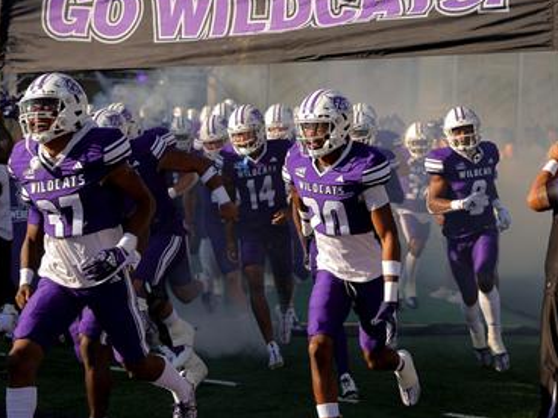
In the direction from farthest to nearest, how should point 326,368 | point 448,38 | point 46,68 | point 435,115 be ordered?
1. point 435,115
2. point 46,68
3. point 448,38
4. point 326,368

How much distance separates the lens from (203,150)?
41.1 feet

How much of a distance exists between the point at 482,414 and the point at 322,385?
5.58 ft

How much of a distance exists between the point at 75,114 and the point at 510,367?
14.8 ft

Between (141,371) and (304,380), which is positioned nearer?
(141,371)

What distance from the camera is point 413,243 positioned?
14.2 metres

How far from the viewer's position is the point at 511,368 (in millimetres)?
9904

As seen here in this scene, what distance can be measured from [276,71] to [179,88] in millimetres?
2483

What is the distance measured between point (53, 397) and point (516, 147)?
16.1m

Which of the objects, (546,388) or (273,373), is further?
(273,373)

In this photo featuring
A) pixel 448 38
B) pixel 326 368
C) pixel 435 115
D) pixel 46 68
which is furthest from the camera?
pixel 435 115

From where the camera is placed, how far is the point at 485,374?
955 cm

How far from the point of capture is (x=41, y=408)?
8.03m

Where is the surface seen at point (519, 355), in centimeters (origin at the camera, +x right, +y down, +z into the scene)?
(185, 113, 1067)

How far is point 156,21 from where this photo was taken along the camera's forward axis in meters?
9.70

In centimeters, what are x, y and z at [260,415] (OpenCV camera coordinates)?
(-11, 119, 791)

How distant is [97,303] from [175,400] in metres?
1.17

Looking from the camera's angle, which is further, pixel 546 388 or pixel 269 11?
pixel 269 11

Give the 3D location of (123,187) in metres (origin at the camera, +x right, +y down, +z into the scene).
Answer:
(-0.76, -0.11, 6.67)

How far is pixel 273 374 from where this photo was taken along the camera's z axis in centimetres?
941

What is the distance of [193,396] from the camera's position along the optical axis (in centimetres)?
731

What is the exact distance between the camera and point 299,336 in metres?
11.5

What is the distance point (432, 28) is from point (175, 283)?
294 centimetres
